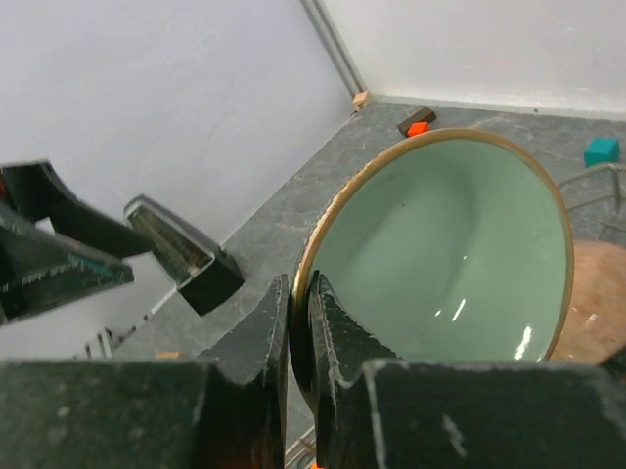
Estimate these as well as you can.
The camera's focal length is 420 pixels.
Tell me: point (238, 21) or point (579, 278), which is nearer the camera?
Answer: point (579, 278)
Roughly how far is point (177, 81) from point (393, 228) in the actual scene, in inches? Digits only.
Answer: 27
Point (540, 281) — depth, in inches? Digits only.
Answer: 7
